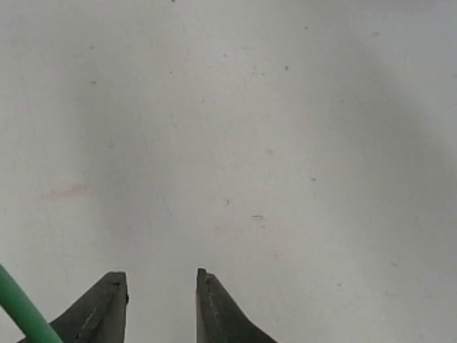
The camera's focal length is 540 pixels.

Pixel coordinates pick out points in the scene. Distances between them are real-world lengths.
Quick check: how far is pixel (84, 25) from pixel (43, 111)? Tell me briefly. Best guess: 8.6 cm.
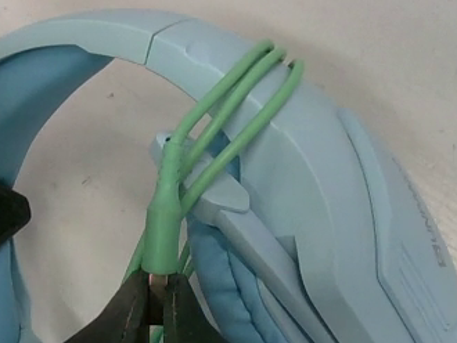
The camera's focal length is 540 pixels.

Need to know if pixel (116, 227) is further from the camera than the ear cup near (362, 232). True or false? true
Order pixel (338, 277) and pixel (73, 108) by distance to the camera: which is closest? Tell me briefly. It's pixel (338, 277).
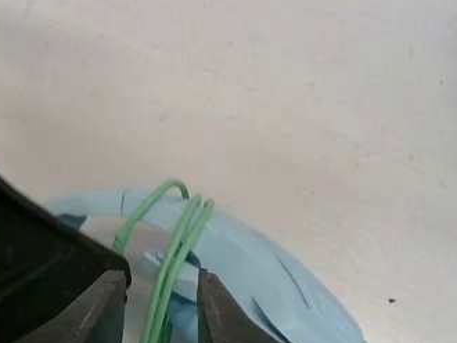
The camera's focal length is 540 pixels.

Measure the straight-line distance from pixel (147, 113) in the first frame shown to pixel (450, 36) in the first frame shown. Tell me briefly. approx 23.9 cm
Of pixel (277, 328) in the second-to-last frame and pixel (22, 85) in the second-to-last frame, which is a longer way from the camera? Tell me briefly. Pixel (22, 85) in the second-to-last frame sits farther back.
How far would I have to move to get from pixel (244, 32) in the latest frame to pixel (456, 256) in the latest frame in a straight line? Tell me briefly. Straight line: 18.4 cm.
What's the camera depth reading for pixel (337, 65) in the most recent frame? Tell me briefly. Somewhere near 34.8 cm.
